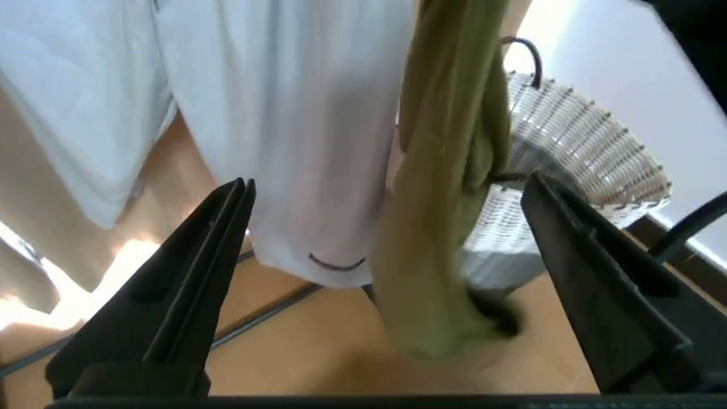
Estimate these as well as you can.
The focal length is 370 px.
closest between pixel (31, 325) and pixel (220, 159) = pixel (220, 159)
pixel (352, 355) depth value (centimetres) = 80.9
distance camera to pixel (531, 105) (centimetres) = 73.5
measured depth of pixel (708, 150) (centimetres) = 93.2
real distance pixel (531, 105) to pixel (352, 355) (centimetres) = 64.1
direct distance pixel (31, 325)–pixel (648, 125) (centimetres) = 153.1
